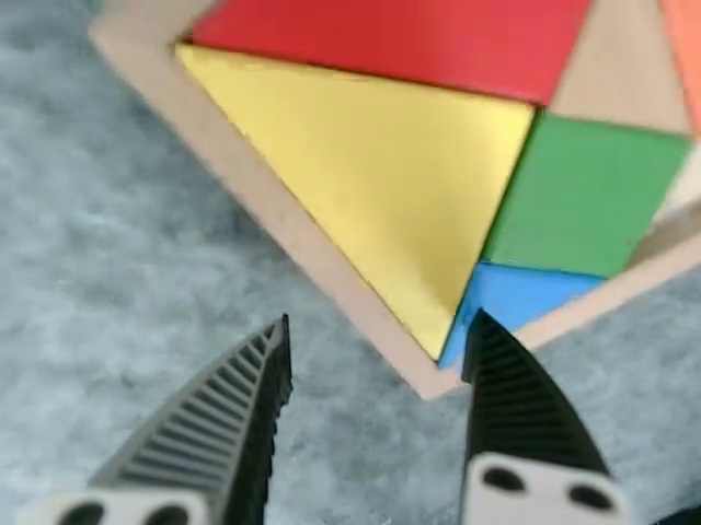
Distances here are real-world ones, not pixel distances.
### Tell me how far it is between point <579, 376> and point <593, 28>.
Roughly 4.2 inches.

### Taking 2.4 inches as the threshold, is point <385, 241> beyond it from the camera?
Yes.

### Is point <416, 468> farther from the camera than point <555, 159>, or is it the other way around?
Point <416, 468>.

### How do point <362, 366> and point <265, 113> compare, which is closer to the camera?
Point <265, 113>.

### Which one is more distant from the lens: point <593, 28> or point <579, 376>?
Point <579, 376>.

### Estimate, in the real 3D scene, the distance from point <555, 159> to point <385, 241>.
Roughly 1.6 inches.

